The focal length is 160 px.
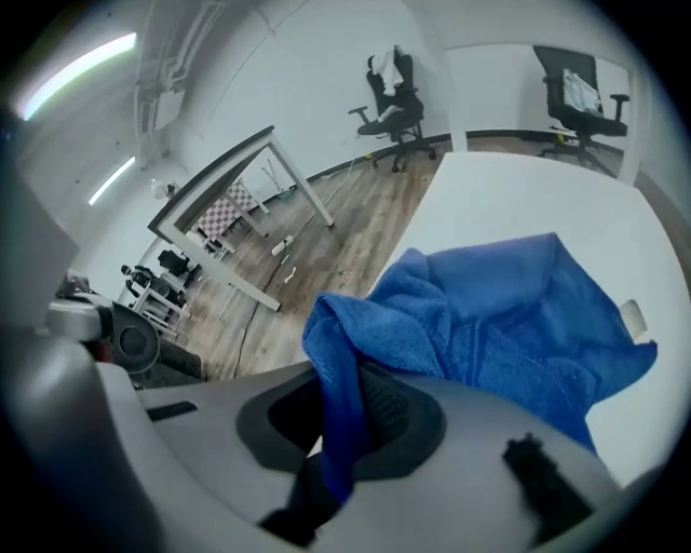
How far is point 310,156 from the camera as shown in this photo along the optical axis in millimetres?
2056

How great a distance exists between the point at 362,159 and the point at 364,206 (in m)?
1.291

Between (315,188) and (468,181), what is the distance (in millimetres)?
2277

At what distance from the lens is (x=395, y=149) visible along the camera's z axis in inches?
53.11

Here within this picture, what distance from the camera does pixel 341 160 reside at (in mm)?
1998

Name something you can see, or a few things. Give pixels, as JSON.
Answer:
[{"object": "cloth", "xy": [507, 313]}, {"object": "seat", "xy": [397, 123]}]

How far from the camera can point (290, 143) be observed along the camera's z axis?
192.7cm

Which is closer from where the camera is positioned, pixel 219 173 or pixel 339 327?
pixel 339 327

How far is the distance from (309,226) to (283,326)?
0.917m

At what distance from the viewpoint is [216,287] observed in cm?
167.4

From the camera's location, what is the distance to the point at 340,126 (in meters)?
1.601

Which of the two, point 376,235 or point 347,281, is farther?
point 376,235

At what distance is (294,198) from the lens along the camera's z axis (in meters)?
2.299

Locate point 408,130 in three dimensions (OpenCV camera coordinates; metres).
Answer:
(0.588, -1.424, 1.199)

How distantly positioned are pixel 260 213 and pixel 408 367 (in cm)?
359.4

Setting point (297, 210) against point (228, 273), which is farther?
point (297, 210)

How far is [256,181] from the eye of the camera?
2732 millimetres

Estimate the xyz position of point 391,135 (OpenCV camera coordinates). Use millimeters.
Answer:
(402, -1310, 1194)
